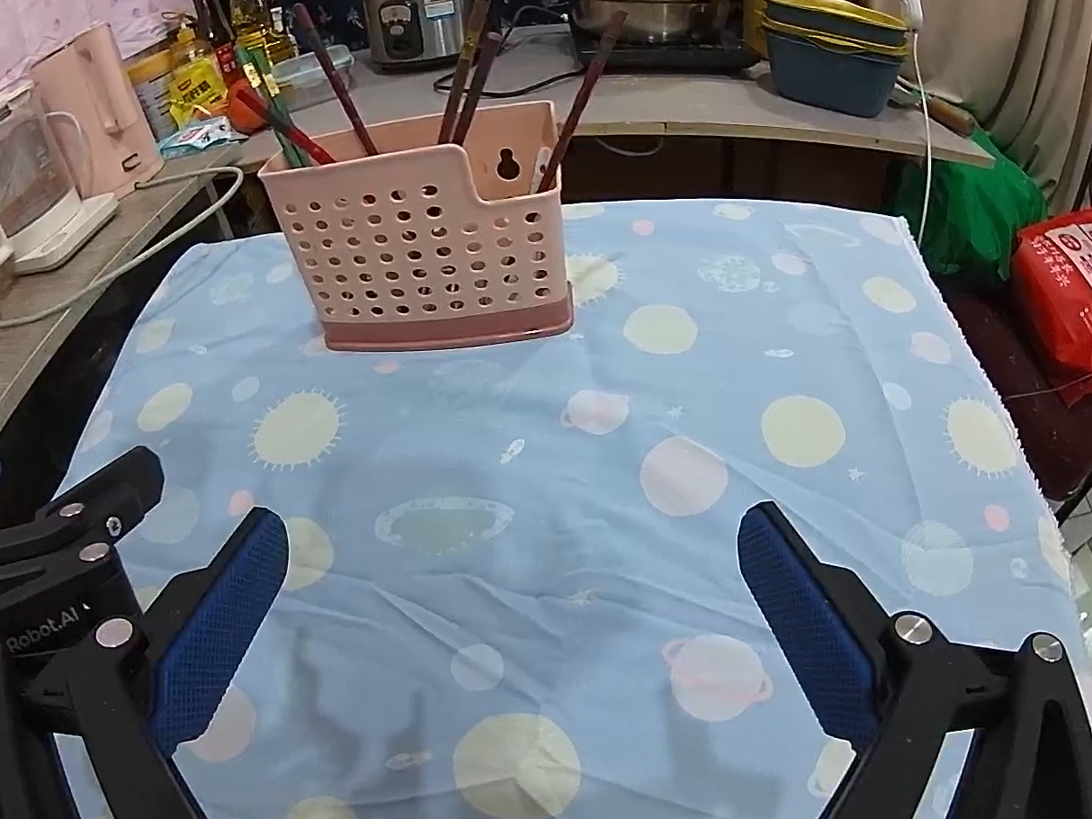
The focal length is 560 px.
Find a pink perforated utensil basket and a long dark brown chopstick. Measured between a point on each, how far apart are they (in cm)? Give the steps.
Pink perforated utensil basket: at (422, 247), depth ≈ 33.6 cm
Long dark brown chopstick: at (322, 59), depth ≈ 31.1 cm
Offset across the image ≈ 14.4 cm
Depth offset = 33.6 - 31.1 = 2.5 cm
Total distance = √(offset across the image² + depth offset²) = √(14.4² + 2.5²) = 14.6 cm
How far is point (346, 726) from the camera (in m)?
0.205
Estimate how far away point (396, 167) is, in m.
0.298
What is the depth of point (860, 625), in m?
0.060
